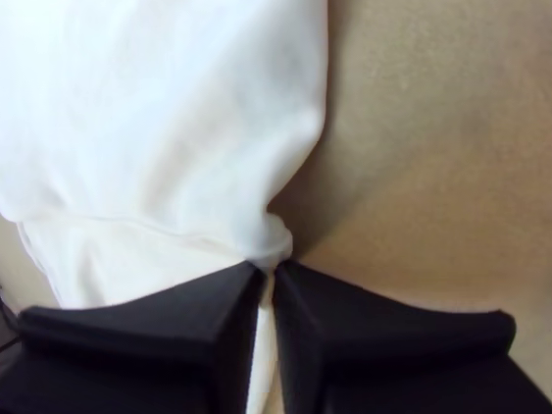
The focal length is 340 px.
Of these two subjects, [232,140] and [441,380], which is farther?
[232,140]

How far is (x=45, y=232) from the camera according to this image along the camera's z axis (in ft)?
0.644

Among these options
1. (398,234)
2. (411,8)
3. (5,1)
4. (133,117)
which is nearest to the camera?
(411,8)

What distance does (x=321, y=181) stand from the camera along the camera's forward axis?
9.6 centimetres

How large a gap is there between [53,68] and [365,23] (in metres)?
0.151

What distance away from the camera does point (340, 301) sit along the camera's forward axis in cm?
6.2

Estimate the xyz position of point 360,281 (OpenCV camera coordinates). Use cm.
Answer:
(2.7, 2.4, 10.3)

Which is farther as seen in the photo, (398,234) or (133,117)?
(133,117)

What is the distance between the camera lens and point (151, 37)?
0.101 meters

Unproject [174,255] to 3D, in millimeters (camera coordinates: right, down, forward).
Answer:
(-41, 20, 133)

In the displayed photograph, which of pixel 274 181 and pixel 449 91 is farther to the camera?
pixel 274 181

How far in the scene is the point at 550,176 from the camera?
6.6cm

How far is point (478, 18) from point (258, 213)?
0.082 meters

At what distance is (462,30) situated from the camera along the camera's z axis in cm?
6.4

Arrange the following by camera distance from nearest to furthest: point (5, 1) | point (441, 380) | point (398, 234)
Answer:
point (441, 380) → point (398, 234) → point (5, 1)

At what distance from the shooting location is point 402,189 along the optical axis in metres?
0.087

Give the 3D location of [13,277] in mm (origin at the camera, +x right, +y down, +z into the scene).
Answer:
(-335, 99, 329)

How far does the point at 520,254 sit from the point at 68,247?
0.745ft

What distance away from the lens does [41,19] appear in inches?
5.01

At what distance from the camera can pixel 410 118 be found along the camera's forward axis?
79 mm

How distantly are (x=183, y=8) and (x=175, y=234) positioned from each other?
0.082m

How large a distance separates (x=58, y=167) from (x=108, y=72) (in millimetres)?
72

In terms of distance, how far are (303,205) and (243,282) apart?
32mm
